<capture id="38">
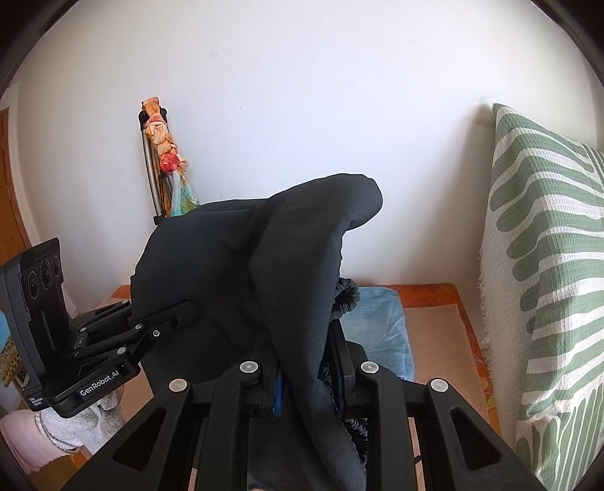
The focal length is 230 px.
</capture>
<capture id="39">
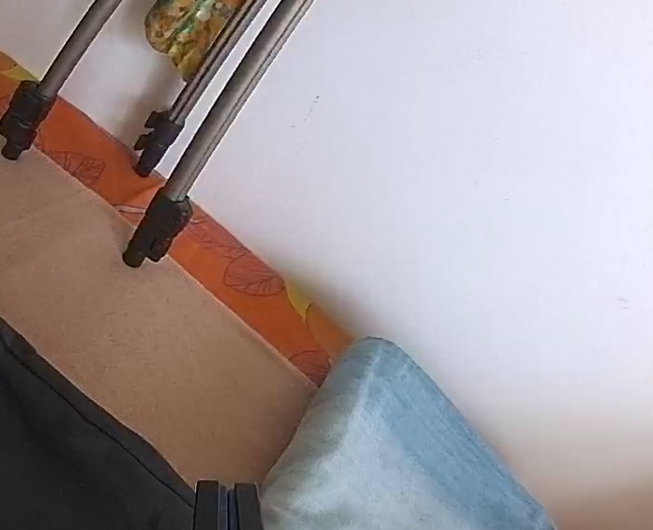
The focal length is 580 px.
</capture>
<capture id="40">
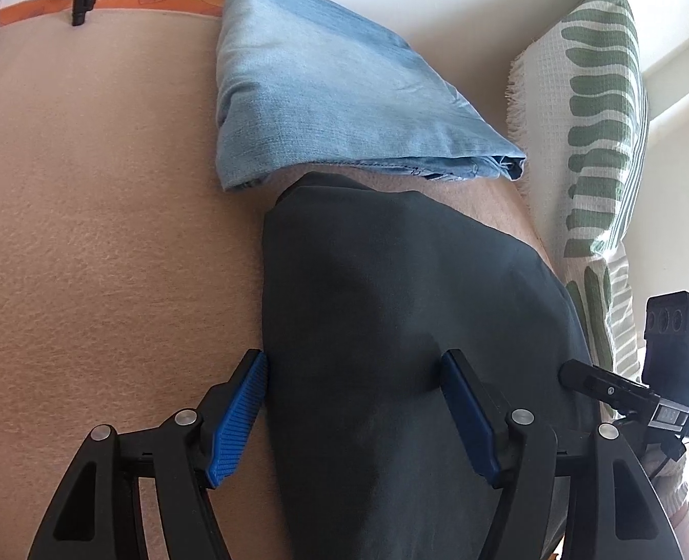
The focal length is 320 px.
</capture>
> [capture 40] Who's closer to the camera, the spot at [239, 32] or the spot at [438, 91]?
the spot at [239, 32]
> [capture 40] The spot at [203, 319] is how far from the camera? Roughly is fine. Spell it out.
eleven centimetres
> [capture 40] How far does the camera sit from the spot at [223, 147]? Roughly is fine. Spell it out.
twelve centimetres
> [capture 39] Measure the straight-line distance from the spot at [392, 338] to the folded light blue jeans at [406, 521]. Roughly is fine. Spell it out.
eighteen centimetres
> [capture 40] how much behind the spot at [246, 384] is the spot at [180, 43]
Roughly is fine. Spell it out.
six centimetres
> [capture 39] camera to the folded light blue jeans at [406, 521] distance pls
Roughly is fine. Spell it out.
twenty-four centimetres
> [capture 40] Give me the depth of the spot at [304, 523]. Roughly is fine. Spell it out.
nine centimetres
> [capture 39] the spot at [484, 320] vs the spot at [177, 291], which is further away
the spot at [484, 320]
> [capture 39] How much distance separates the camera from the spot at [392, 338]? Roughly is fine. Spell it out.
forty-one centimetres
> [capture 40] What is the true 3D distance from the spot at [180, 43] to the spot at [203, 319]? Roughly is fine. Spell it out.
twenty centimetres
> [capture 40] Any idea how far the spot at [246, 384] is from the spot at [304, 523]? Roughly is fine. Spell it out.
six centimetres
